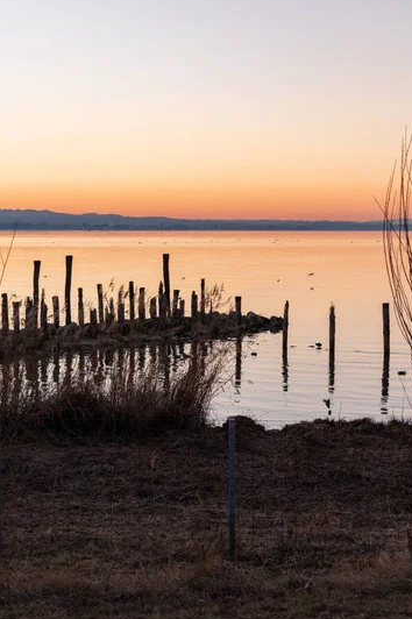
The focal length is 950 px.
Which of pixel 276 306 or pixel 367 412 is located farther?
pixel 276 306

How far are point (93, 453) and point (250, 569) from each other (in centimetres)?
541

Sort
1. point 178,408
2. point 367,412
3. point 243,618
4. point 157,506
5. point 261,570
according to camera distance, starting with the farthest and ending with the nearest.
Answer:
point 367,412, point 178,408, point 157,506, point 261,570, point 243,618

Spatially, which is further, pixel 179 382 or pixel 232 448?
pixel 179 382

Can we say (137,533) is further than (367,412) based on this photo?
No

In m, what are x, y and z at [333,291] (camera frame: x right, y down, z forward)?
(9.88, -1.40, 73.83)

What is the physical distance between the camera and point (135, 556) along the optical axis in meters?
8.90

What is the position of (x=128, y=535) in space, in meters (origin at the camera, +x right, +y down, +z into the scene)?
(-0.79, 2.31, 9.71)

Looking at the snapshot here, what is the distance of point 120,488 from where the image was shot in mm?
11784

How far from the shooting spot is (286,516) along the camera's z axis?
10713 millimetres

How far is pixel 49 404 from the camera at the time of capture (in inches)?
579

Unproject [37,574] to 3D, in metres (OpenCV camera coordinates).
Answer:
(-1.45, 2.29, 8.22)

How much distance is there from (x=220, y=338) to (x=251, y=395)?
1263 cm

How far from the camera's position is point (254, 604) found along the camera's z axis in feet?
24.3

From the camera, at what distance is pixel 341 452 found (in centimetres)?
1379

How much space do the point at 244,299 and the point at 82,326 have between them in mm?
28141

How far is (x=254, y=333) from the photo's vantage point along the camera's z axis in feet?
155

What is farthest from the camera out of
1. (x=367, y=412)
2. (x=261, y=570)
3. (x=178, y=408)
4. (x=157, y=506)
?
(x=367, y=412)

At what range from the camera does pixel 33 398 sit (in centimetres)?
1467

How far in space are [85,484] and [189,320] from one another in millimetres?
34194

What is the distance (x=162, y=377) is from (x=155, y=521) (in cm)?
834

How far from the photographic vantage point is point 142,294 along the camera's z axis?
36686 mm

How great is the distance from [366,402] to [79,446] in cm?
1611
